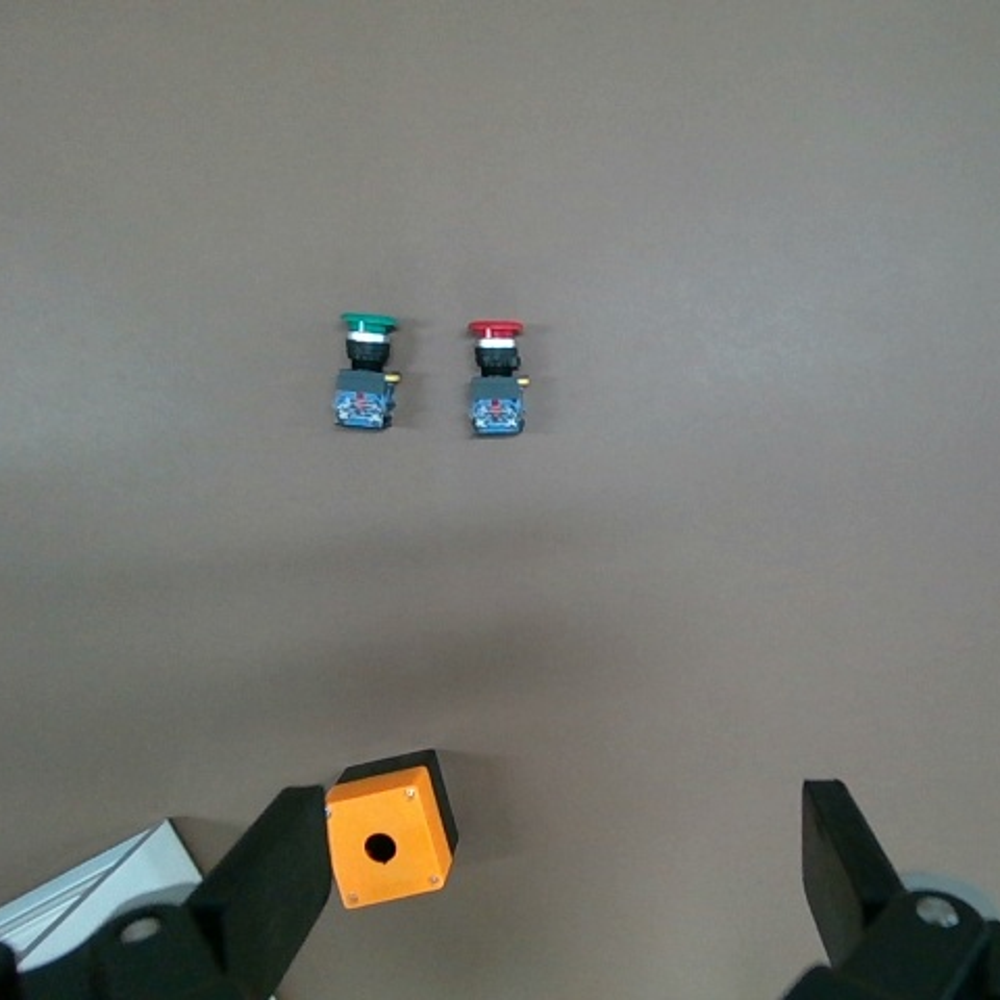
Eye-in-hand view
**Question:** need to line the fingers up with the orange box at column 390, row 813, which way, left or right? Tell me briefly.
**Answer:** Looks like left.

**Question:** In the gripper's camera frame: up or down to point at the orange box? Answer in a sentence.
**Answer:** I'd say down.

